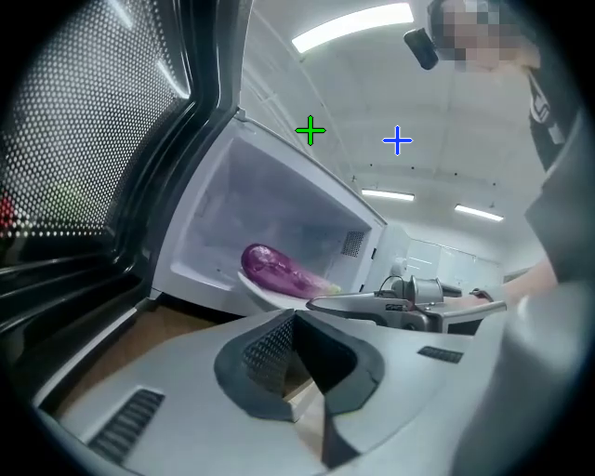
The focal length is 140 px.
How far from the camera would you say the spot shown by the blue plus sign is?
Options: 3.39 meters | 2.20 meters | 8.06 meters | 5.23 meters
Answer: 2.20 meters
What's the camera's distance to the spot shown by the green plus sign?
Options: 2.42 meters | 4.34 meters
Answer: 2.42 meters
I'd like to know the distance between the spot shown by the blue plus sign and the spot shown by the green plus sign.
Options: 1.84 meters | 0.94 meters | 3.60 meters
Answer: 1.84 meters
